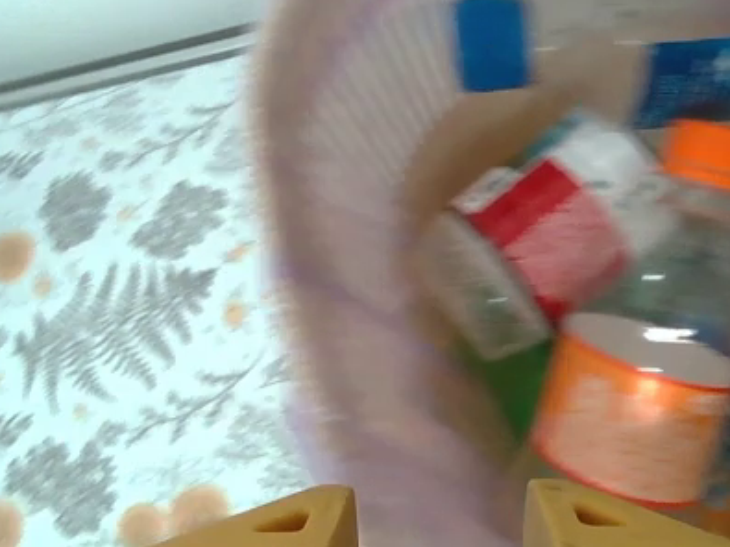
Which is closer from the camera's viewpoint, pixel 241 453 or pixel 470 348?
pixel 470 348

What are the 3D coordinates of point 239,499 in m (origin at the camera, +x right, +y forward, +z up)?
(-0.077, 0.466, -0.141)

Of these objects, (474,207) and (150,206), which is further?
(150,206)

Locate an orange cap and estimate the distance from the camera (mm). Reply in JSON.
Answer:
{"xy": [714, 154], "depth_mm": 201}

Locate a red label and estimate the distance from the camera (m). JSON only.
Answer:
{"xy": [555, 224], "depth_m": 0.247}

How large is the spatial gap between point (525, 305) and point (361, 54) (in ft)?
0.34

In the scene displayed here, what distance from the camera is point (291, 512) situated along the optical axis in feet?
0.28

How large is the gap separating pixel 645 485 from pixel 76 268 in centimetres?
45.3

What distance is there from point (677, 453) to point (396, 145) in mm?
136

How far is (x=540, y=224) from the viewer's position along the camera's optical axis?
248mm

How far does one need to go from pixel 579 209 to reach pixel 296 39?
113 mm

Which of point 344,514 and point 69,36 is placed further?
point 69,36

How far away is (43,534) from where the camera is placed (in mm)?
498

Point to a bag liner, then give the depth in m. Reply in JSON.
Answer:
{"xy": [294, 200], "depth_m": 0.176}

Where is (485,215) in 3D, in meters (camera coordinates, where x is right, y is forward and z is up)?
(0.043, 0.256, 0.021)

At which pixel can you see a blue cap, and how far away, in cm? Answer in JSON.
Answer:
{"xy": [492, 41], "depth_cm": 24.0}

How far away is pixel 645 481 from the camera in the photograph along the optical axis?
20.6 cm

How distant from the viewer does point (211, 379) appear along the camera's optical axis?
49.4 cm

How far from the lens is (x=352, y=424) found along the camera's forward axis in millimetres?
157

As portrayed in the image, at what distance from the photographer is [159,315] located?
519mm

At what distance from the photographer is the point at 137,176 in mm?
557
